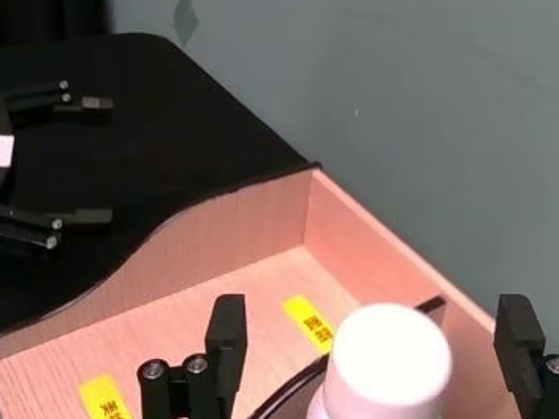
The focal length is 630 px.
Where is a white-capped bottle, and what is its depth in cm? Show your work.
Position in the image: (387, 369)
Edge pixels: (326, 371), (446, 389)
Apparent size = sqrt((446 - 326)**2 + (389 - 371)**2) = 121 px
True size ~ 3.4 cm
Depth = focal length * true size / apparent size = 630 * 3.4 / 121 = 17.7 cm
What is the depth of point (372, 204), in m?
0.553
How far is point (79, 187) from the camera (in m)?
0.528
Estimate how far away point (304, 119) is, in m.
0.613
